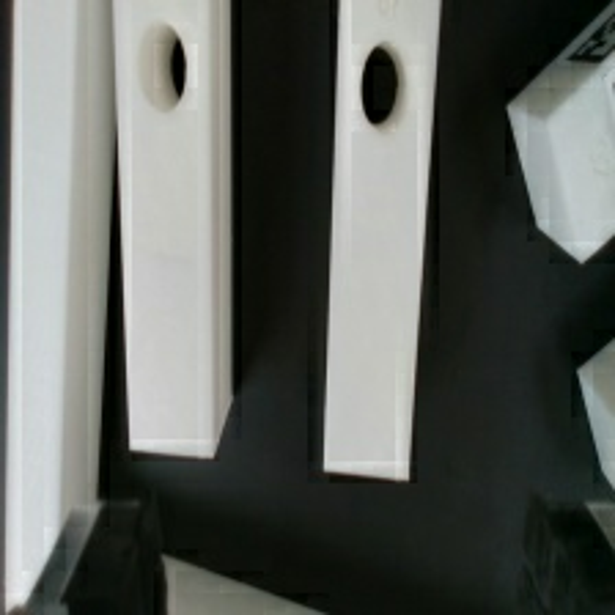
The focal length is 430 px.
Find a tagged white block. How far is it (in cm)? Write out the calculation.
Pixel: (383, 138)
Edge pixels: (334, 237), (422, 240)
Apparent span = sqrt((422 - 334)^2 + (240 - 237)^2) = 88 px
Real span ≈ 2.8 cm
Depth = focal length * real span / apparent span = 430 * 2.8 / 88 = 13.7 cm
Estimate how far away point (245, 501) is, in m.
0.190
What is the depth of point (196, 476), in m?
0.190
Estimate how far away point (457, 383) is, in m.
0.179
